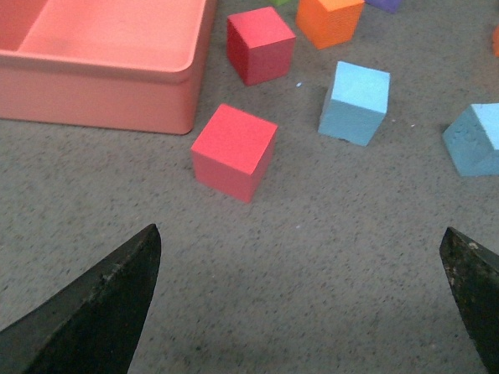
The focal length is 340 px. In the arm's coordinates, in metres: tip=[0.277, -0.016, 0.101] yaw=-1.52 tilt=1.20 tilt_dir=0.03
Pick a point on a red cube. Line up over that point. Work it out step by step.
Red cube: pixel (232, 148)
Spot straight below the gripper: (257, 362)
Error right in the image ≈ -0.030 m
Error up in the image ≈ 0.153 m
Image right, in the arm's axes = (cos(yaw), sin(yaw)) = (cos(-1.52), sin(-1.52)) = (0.051, -0.999)
Image up, in the arm's axes = (-sin(yaw), cos(yaw)) = (0.999, 0.051)
Move = error right × image right + error up × image up = -0.030 × (0.051, -0.999) + 0.153 × (0.999, 0.051) = (0.151, 0.038) m
Goal = tip + move = (0.277, -0.016) + (0.151, 0.038) = (0.428, 0.022) m
Distance to move = √(0.151² + 0.038²) = 0.156 m
Lined up before the move (within 0.02 m)? 0.156 ≥ 0.02, so no
